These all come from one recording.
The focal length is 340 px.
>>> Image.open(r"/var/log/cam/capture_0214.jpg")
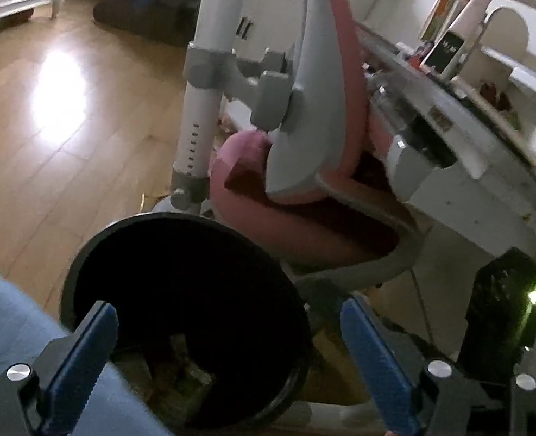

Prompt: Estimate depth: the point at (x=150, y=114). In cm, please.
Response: It's 140.1 centimeters away.

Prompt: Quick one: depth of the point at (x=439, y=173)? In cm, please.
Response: Roughly 33.2 centimeters from the viewpoint.

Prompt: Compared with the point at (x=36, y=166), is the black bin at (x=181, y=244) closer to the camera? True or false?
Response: True.

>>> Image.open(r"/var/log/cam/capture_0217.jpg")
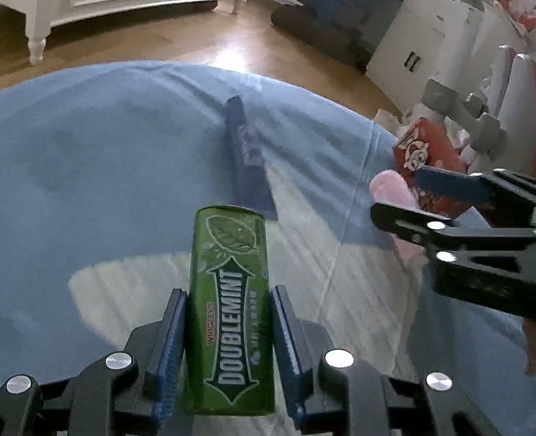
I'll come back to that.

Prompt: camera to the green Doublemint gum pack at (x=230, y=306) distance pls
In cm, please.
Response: Approximately 11.2 centimeters.

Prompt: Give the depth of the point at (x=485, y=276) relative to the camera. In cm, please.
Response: Around 12.3 centimeters.

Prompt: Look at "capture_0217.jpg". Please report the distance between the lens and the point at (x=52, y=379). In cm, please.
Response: Looks like 9.2 centimeters.

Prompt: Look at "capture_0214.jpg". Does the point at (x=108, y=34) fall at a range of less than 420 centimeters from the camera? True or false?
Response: True.

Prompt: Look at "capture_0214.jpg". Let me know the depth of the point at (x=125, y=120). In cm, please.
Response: 127.8 centimeters.

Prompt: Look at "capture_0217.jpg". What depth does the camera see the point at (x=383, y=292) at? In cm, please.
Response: Looks like 19.0 centimeters.

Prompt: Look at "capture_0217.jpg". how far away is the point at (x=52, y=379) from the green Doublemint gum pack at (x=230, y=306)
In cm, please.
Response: I get 7.2 centimeters.

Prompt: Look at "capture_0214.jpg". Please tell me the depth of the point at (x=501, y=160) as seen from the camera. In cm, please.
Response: 21.1 centimeters or so.

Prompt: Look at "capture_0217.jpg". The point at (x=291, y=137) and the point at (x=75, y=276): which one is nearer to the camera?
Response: It's the point at (x=75, y=276).

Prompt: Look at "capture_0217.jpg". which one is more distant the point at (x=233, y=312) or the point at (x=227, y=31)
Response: The point at (x=227, y=31) is more distant.

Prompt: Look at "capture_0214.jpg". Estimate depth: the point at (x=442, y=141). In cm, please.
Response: Maybe 35.2 centimeters.

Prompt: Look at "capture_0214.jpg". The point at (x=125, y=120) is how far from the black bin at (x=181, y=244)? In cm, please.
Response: roughly 107.2 centimeters

